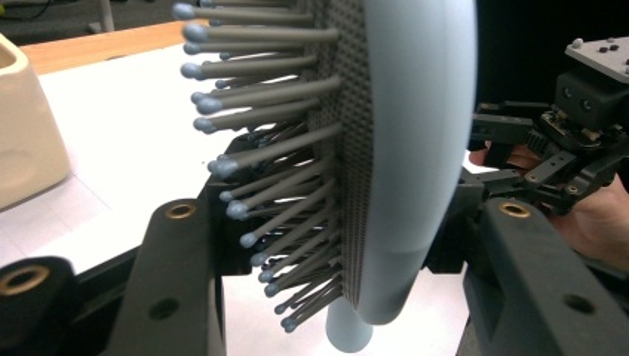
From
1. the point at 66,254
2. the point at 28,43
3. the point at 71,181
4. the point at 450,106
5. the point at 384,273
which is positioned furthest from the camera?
the point at 28,43

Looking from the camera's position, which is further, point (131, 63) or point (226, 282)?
point (131, 63)

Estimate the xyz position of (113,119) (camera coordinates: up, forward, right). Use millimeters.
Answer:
(62, 337, -213)

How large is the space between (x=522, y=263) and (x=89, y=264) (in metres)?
0.272

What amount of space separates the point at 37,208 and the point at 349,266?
0.928 ft

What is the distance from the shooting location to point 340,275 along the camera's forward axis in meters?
0.093

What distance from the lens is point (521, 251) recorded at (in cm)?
6.4

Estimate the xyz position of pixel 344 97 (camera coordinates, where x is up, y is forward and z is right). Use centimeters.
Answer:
(1.6, 6.3, 0.6)

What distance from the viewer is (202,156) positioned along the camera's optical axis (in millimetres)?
337

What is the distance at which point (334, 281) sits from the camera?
0.093 metres

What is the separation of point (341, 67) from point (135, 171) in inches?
11.67

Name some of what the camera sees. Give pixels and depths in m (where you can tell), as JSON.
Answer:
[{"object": "hairbrush", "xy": [414, 149], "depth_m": 0.056}, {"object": "bristles", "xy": [282, 171]}]

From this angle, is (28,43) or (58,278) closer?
(58,278)

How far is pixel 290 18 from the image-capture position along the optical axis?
0.214 feet

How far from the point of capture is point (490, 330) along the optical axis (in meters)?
0.071

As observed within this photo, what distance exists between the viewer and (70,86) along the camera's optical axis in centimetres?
35.3

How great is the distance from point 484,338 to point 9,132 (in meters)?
0.285

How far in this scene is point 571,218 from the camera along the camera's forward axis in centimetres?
27.3
